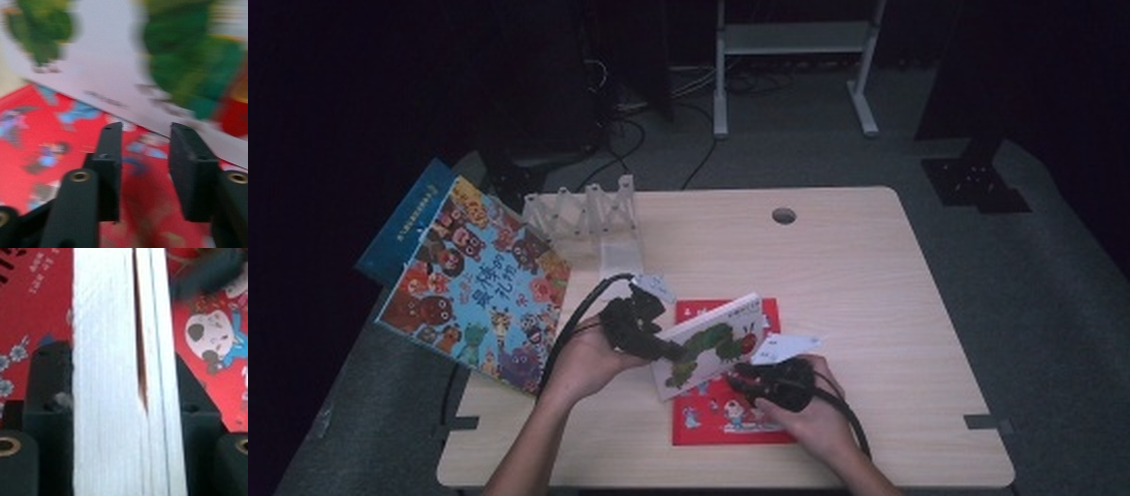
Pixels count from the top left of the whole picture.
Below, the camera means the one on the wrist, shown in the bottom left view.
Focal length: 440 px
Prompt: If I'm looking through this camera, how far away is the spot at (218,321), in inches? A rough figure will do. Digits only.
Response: 9

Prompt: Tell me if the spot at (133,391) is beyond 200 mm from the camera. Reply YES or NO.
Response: NO

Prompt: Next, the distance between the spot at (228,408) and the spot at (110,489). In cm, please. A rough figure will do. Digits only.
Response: 15

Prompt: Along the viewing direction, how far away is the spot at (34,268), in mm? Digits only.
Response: 198

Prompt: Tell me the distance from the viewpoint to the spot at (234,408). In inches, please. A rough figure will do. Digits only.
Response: 8

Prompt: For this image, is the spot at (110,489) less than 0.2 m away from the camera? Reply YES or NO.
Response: YES

